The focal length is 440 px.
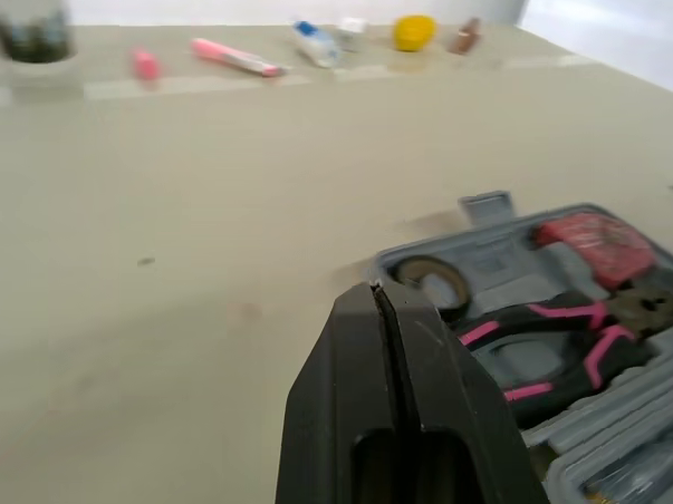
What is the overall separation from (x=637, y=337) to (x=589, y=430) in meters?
0.070

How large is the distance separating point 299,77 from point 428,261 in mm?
314

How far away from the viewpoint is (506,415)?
62 mm

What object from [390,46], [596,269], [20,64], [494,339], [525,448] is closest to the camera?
[525,448]

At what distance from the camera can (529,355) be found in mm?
206

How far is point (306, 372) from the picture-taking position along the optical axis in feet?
0.234

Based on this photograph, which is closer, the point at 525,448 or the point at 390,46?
the point at 525,448

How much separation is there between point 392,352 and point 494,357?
15.0 centimetres

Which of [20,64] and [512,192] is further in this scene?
[20,64]

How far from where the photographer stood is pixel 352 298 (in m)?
0.086

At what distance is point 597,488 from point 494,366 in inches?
2.21

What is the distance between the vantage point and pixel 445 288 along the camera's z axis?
0.231m

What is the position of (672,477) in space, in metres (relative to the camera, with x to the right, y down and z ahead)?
(0.135, 0.091, 0.176)

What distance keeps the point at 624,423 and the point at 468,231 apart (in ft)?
0.416

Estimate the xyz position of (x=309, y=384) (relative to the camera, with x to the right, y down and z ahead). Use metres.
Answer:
(-0.004, 0.021, 0.069)

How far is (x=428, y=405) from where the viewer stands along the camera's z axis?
0.061m

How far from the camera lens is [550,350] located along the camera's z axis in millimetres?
210

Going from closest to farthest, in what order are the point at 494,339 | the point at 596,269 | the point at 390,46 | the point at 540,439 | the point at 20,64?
1. the point at 540,439
2. the point at 494,339
3. the point at 596,269
4. the point at 20,64
5. the point at 390,46

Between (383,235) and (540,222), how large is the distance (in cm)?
10.6

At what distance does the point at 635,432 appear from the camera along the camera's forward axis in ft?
0.597

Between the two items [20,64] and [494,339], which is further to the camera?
[20,64]

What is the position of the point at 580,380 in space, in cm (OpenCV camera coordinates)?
(10.8, 5.7, 19.2)

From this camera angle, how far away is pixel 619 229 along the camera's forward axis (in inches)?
11.36
